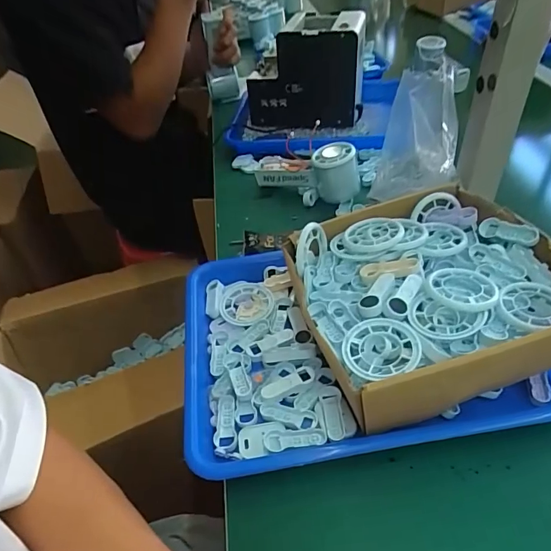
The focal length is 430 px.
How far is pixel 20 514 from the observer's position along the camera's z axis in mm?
260

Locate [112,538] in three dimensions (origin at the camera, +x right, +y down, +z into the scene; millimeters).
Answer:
(-99, 160, 249)

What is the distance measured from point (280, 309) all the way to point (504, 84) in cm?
30.7

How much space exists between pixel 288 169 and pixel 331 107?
0.181 metres

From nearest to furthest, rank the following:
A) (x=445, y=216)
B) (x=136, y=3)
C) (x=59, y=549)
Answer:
(x=59, y=549), (x=445, y=216), (x=136, y=3)

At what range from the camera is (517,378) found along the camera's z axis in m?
0.334

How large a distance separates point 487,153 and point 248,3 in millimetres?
1018

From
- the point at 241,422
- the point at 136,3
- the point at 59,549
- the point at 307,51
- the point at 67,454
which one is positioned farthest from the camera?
the point at 136,3

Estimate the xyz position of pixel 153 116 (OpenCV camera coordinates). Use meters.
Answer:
(-0.238, -0.307, 0.890)

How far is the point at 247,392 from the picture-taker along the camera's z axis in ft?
1.217

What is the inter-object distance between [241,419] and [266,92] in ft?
1.881

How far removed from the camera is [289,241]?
43.1cm

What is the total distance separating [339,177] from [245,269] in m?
0.188

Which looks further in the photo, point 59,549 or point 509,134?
point 509,134

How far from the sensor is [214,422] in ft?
1.188

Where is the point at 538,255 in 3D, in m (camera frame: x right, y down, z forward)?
(0.226, -0.016, 0.372)

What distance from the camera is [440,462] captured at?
32.1 cm

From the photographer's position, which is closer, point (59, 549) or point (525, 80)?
point (59, 549)

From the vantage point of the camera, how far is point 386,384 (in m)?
0.290

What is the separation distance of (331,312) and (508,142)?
0.970 feet

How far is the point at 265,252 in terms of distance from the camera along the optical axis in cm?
49.6

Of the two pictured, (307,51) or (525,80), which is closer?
(525,80)

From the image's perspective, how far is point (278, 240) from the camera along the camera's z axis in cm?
50.2
